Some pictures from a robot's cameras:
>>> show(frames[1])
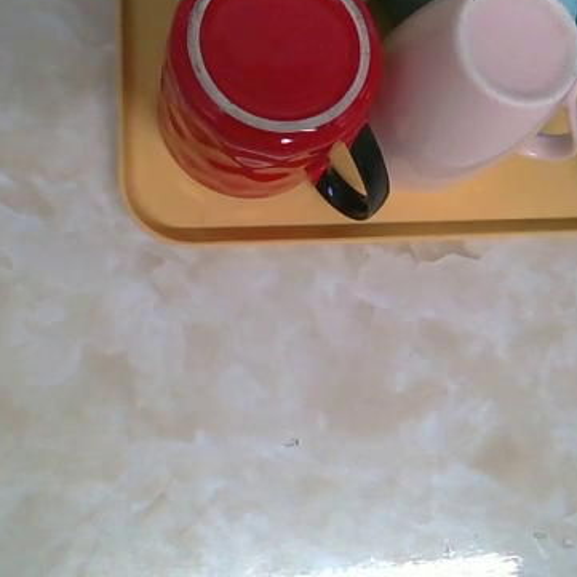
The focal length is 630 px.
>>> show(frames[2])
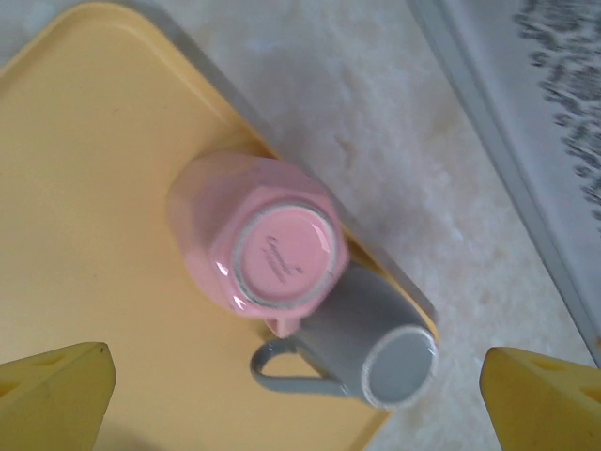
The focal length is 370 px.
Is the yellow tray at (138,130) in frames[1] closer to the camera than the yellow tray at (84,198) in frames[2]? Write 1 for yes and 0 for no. 0
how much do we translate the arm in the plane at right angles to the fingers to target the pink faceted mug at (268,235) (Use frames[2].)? 12 mm left / 3 mm up
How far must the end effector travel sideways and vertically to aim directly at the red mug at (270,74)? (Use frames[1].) 7 mm left / 11 mm up
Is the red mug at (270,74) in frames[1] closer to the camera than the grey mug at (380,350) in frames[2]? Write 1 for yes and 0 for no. 0
